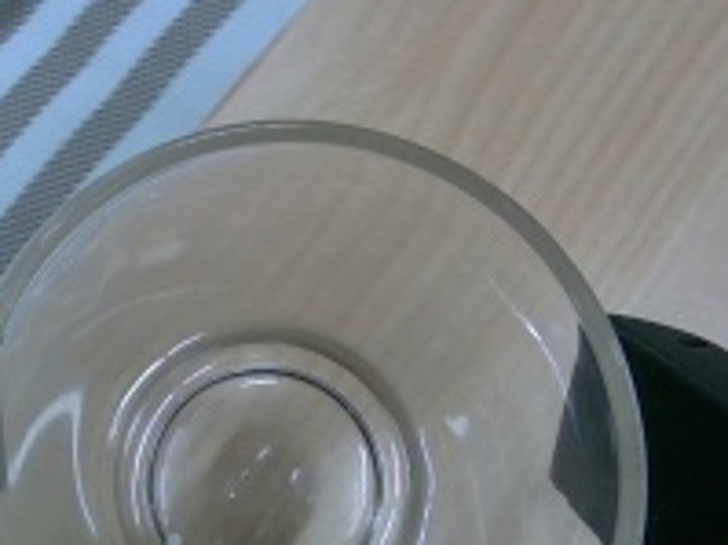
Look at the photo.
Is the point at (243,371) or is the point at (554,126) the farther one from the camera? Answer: the point at (554,126)
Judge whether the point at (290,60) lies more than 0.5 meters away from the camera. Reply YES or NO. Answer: NO
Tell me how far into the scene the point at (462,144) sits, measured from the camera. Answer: 0.226 meters
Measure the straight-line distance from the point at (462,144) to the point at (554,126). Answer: 0.026 meters
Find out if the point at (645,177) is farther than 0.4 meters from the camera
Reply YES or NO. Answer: NO
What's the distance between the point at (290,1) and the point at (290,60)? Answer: 0.018 meters
